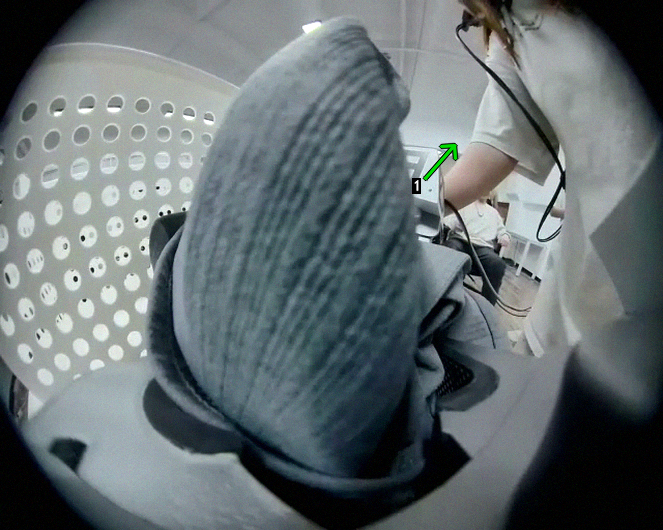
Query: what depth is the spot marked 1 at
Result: 2.25 metres
